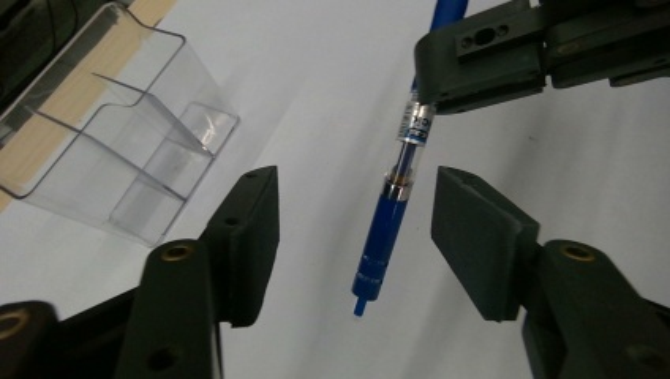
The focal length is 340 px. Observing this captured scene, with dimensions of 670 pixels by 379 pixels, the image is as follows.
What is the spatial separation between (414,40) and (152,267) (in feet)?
0.962

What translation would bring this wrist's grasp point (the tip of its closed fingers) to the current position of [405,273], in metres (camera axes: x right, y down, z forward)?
(0.035, 0.052, 0.109)

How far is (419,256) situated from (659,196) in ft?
0.506

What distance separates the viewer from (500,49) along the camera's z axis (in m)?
0.109

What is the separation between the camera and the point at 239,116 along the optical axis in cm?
29.7

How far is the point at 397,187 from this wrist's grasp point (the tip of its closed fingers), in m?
0.027

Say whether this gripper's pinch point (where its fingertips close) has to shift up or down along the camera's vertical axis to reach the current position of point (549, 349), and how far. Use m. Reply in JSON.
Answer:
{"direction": "down", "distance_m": 0.029}

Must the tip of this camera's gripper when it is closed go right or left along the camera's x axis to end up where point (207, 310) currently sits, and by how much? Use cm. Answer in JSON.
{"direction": "left", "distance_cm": 3.1}

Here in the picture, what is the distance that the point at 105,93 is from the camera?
0.232 meters

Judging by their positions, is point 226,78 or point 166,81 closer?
point 166,81

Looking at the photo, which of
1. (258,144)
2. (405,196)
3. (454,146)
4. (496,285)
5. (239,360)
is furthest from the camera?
(258,144)

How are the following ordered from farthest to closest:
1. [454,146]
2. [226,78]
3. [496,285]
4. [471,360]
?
[226,78], [454,146], [471,360], [496,285]

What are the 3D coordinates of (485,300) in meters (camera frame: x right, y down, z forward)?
(0.037, 0.027, 0.083)

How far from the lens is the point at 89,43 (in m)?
0.218

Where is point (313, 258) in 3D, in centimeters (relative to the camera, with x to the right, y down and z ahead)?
(-1.5, 4.7, 23.5)

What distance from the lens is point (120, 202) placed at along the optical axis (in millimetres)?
216

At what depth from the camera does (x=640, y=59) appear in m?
0.113

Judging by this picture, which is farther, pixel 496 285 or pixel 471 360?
pixel 471 360

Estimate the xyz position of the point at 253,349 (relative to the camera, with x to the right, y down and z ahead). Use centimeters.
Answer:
(-5.2, 10.2, 21.8)

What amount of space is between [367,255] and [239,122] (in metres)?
0.200

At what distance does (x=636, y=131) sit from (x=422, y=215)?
0.157 m

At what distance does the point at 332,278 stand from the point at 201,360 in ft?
0.601

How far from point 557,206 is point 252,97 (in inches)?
9.87

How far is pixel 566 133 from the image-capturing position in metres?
0.241

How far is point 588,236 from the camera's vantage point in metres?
0.211

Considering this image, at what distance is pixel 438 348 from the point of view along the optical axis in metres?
0.201
